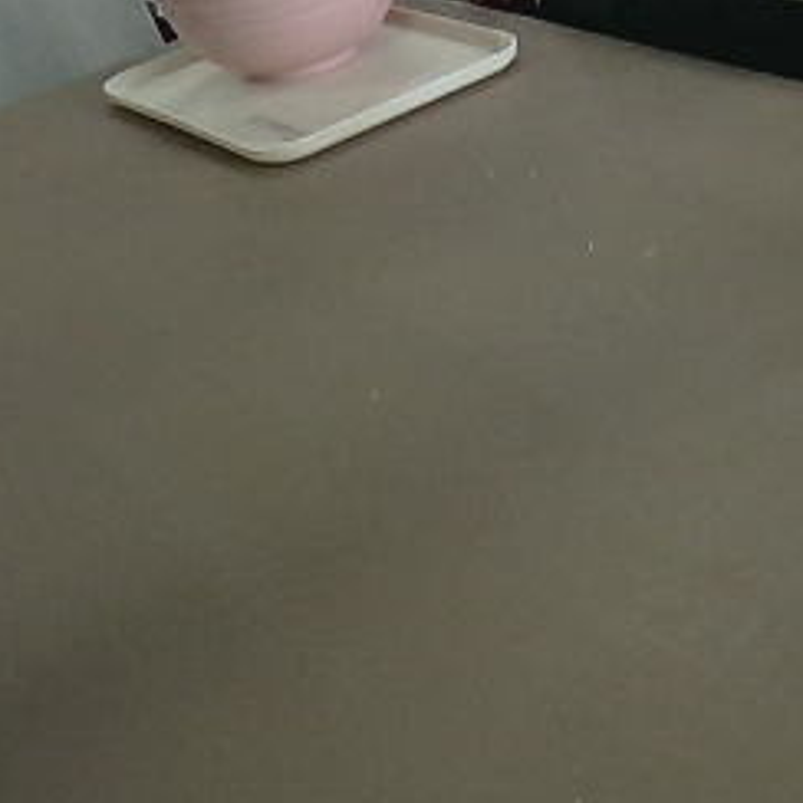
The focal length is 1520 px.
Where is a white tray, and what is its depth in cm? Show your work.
Position in the image: (419, 60)
Opposite edges: (158, 119), (514, 52)
Size in the image = √((514 - 158)² + (119 - 52)²) = 362 px
Actual size ≈ 26.5 cm
Distance from the camera = focal length × actual size / size in the image = 1520 × 26.5 / 362 = 111.3 cm
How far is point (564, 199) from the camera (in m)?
0.860
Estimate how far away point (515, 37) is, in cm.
109.4
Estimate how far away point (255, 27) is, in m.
1.101
